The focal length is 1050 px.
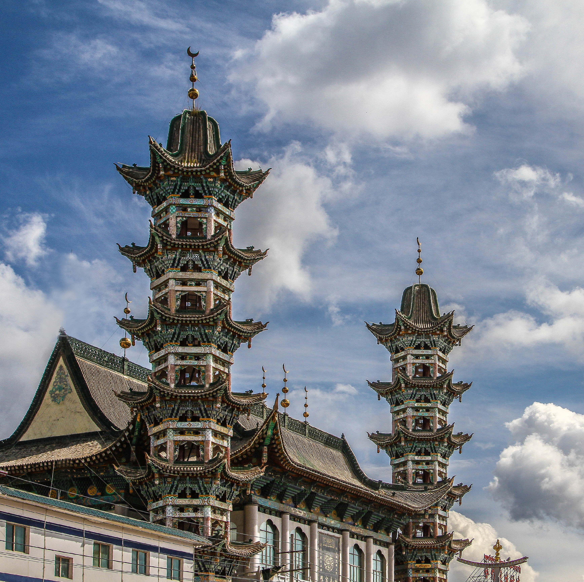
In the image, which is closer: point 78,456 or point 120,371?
point 78,456

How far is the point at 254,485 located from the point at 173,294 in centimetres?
1186

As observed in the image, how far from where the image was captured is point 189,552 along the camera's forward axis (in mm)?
49406

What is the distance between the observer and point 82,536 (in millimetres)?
43781

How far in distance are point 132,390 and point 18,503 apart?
2534cm

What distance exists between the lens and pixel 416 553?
76.7 meters

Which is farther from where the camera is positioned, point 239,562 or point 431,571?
point 431,571

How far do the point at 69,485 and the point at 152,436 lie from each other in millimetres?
5302

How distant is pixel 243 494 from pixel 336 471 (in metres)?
17.4

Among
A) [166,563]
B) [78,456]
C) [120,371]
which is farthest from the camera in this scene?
[120,371]

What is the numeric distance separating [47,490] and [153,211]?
17.3 meters

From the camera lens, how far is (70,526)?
4319 centimetres

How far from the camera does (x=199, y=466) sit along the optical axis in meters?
55.1

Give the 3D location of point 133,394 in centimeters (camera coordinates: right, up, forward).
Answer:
(-893, -581, 5897)

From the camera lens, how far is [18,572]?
4044cm

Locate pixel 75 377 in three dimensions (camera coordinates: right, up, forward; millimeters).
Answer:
(-12913, -5142, 62688)

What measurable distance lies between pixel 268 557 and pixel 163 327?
14.5 metres

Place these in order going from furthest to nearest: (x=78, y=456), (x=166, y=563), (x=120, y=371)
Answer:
(x=120, y=371) > (x=78, y=456) > (x=166, y=563)

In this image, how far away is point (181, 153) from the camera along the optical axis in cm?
6294

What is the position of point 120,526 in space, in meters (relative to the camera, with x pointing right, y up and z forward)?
(-7.44, -10.19, 45.47)

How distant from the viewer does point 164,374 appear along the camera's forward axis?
59594 millimetres

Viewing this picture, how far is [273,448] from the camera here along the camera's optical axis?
5891cm

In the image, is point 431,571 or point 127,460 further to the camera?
point 431,571
